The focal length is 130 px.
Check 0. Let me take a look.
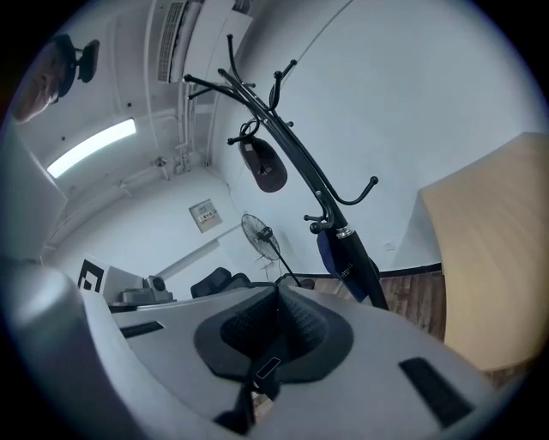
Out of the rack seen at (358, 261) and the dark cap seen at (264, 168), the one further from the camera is the dark cap.
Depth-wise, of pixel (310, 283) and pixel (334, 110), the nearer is pixel (334, 110).
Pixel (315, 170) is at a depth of 32 cm.
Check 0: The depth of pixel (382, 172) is 79 cm.
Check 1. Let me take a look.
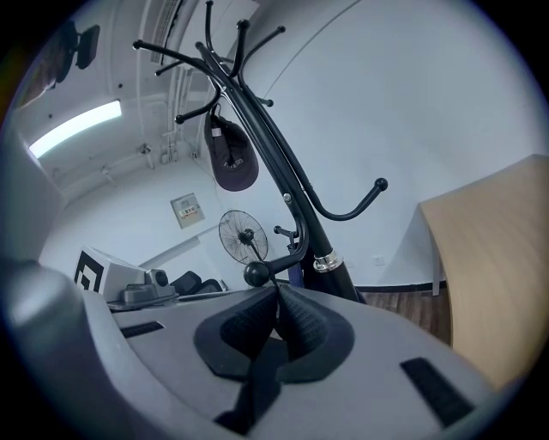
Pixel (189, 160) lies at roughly 232 cm from the camera.
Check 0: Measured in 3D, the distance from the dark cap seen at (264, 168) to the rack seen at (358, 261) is 51 cm.
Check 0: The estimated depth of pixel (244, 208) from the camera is 262 cm.
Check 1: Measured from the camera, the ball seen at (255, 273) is 12 cm away.
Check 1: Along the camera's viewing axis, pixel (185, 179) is 222 cm out.
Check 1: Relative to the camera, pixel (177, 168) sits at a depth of 215 cm.
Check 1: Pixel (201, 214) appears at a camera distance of 229 cm.
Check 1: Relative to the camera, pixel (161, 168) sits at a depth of 196 cm.
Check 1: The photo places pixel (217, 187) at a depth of 253 cm.
